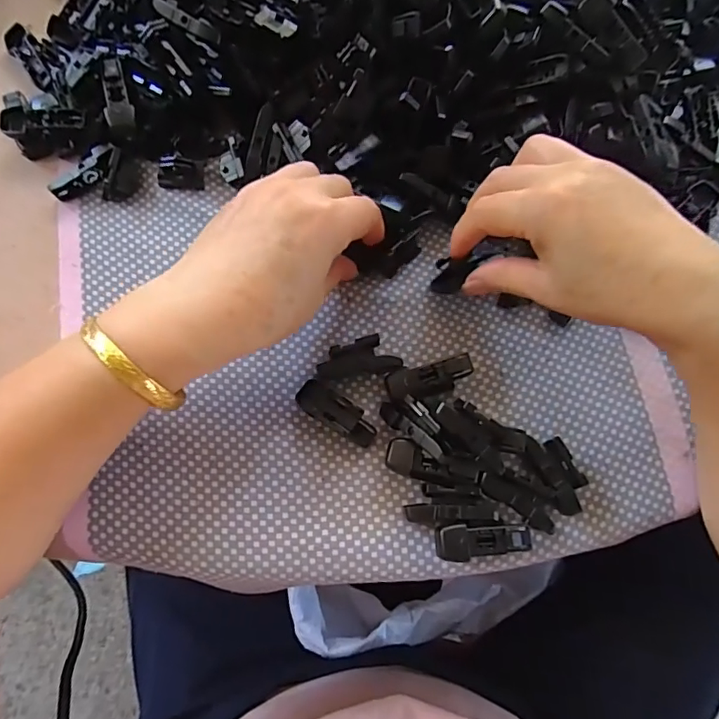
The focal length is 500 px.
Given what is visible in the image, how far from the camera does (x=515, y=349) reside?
11.36 inches

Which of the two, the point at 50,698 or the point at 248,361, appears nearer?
the point at 248,361

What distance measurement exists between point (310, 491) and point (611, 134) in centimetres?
26.3

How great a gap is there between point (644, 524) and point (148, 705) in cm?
44.2

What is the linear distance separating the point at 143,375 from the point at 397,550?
0.152 metres

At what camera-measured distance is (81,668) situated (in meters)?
0.936

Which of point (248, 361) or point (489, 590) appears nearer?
point (248, 361)

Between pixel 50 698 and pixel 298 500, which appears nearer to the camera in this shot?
pixel 298 500

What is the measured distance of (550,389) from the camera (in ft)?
0.925

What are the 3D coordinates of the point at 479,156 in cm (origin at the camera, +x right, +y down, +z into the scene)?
(7.1, -12.0, 29.2)

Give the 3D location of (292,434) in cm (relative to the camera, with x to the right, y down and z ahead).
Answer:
(-3.7, 4.1, 27.1)

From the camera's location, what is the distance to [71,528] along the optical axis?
0.832 ft

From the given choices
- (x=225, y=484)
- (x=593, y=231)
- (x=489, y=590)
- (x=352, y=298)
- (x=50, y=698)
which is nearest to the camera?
(x=593, y=231)

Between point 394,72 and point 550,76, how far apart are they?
8.8cm

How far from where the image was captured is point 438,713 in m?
0.305

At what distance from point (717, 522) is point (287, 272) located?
0.255 meters

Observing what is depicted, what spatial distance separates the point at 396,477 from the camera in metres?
0.268

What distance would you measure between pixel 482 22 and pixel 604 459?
0.249 meters

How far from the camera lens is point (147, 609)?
46.6 centimetres

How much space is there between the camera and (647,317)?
20.7 centimetres

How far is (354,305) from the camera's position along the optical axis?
291 millimetres

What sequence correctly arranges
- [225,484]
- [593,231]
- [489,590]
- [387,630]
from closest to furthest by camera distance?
[593,231], [225,484], [387,630], [489,590]

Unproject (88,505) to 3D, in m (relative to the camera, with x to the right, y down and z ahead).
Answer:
(-0.141, 0.076, 0.257)
